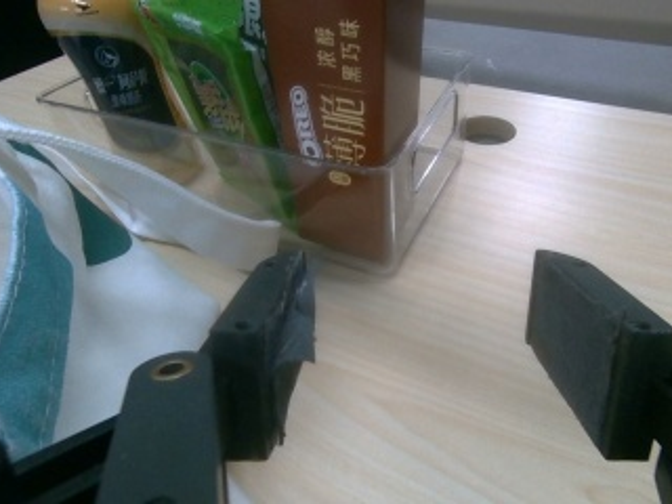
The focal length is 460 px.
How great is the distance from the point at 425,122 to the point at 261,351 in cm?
20.2

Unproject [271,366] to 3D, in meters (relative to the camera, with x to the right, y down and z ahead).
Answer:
(-0.010, 0.019, 0.075)

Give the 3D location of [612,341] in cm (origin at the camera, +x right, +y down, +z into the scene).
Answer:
(4.3, 1.4, 6.8)

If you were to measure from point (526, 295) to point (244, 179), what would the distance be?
0.174m

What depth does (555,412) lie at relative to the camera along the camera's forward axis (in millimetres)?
199

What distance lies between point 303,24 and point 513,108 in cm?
28.4

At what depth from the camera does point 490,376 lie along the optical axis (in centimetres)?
21.7

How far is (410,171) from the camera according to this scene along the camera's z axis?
0.242 m

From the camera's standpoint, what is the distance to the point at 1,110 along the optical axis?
1.663ft

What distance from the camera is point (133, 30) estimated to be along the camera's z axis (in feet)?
0.862

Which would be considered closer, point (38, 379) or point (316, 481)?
point (38, 379)

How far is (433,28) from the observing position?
230.4 cm

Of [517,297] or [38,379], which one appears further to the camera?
[517,297]

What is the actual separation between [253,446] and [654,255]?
0.278 meters

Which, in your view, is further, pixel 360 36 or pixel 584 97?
pixel 584 97

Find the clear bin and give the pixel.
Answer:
[427, 158]

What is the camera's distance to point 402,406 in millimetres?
212

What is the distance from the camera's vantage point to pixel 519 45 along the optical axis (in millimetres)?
2095
